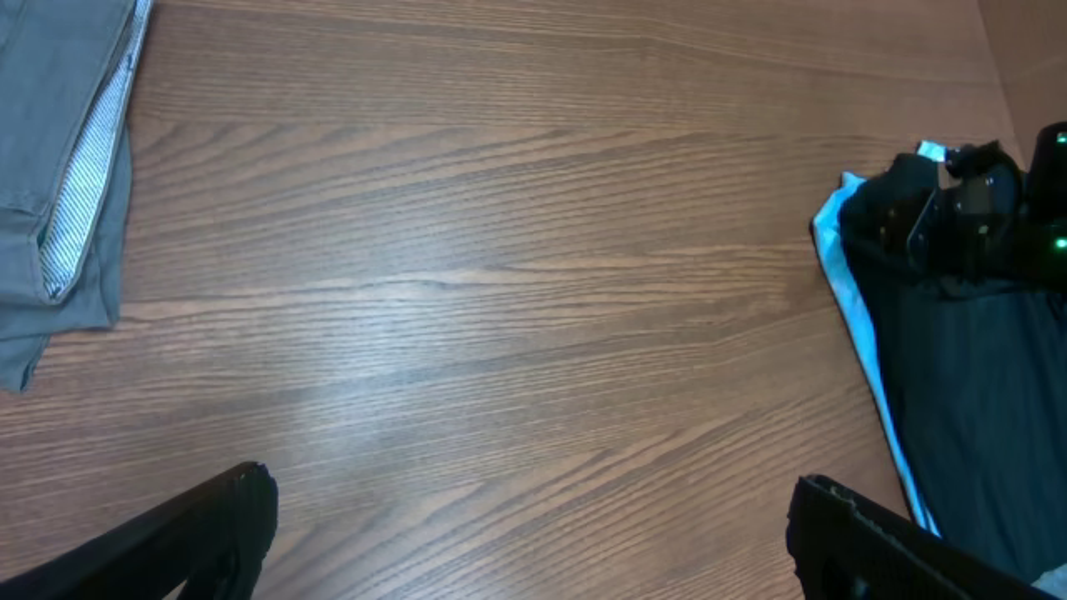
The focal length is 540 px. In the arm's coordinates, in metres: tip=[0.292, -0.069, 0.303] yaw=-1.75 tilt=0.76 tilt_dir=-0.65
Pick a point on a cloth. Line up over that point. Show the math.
Cloth: at (72, 40)
Spot straight below the gripper: (354, 431)
Offset right in the picture ≈ -0.172 m
Offset up in the picture ≈ 0.215 m
Picture right, in the arm's axes = (cos(yaw), sin(yaw)) = (cos(-1.75), sin(-1.75)) = (-0.178, -0.984)
Picture up, in the arm's axes = (-sin(yaw), cos(yaw)) = (0.984, -0.178)
Move = offset right * picture right + offset up * picture up = -0.172 * (-0.178, -0.984) + 0.215 * (0.984, -0.178) = (0.242, 0.131) m
Goal = tip + move = (0.292, -0.069) + (0.242, 0.131) = (0.534, 0.062) m
Length of the move = sqrt(0.242^2 + 0.131^2) = 0.275 m
Lined up before the move (within 0.02 m)? 0.275 >= 0.02, so no
